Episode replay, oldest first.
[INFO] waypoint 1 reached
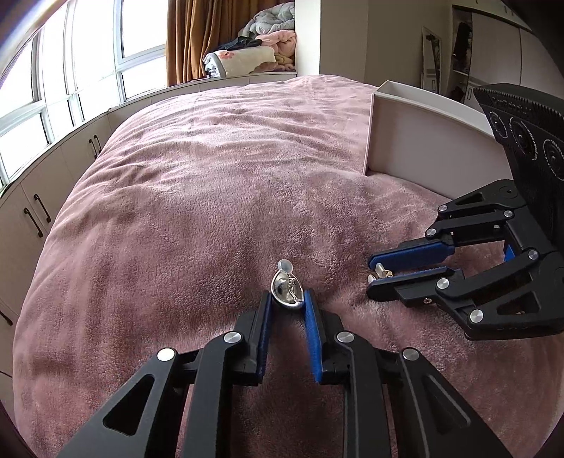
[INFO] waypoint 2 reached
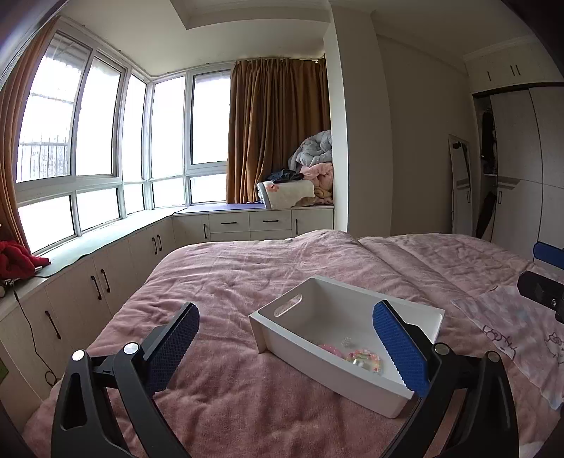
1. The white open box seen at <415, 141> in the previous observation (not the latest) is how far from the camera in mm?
It's 176 mm away.
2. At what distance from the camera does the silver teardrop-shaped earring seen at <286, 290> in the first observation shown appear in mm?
I'd say 120 mm.
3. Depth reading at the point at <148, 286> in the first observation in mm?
I'd say 112 mm.
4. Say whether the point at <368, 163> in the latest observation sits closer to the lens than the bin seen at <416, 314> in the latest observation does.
No
